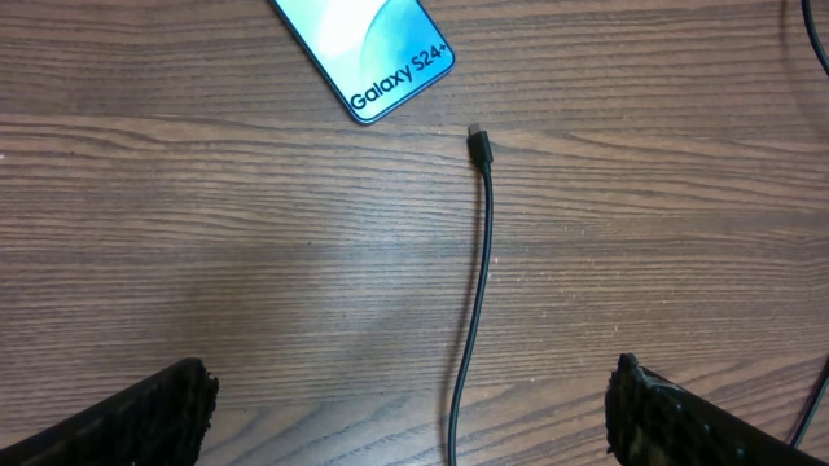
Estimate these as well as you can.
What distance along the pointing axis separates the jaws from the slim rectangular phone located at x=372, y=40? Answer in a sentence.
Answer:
The axial distance from the jaws to the slim rectangular phone located at x=372, y=40 is 0.204 metres.
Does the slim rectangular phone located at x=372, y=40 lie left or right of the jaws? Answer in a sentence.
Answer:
With the gripper as reference, the slim rectangular phone located at x=372, y=40 sits to the left.
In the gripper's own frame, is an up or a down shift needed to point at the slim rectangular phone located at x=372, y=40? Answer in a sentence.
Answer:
In the gripper frame, pointing straight at the slim rectangular phone located at x=372, y=40 requires the gripper to move up.
